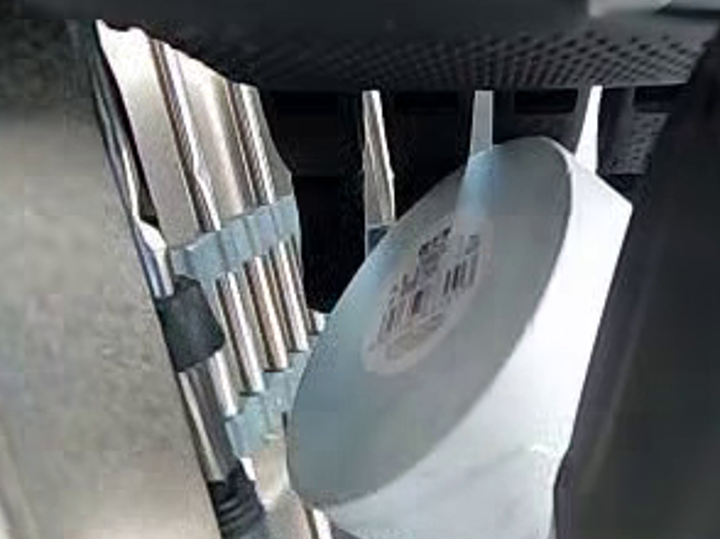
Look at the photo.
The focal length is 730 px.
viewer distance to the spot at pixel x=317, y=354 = 13.0 centimeters.
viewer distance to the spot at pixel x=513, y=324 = 8.5 centimeters.
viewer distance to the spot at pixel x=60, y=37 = 10.3 centimeters.
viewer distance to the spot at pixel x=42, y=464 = 10.1 centimeters.
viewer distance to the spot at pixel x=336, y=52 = 8.3 centimeters.
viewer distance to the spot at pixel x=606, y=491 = 6.0 centimeters.
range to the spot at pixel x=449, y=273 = 10.7 centimeters.
